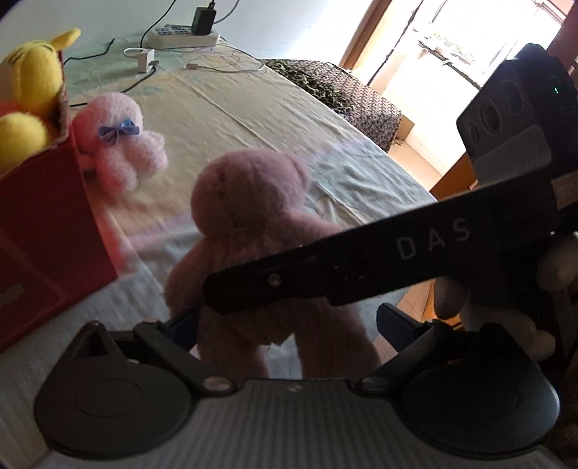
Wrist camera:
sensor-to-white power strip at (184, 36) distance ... 41.7 cm
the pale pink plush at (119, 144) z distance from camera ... 19.3 cm
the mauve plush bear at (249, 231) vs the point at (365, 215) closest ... The mauve plush bear at (249, 231)
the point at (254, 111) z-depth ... 36.7 cm
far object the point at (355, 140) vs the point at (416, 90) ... The point at (416, 90)
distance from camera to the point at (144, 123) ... 27.3 cm
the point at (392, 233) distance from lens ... 6.6 cm
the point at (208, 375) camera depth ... 6.3 cm
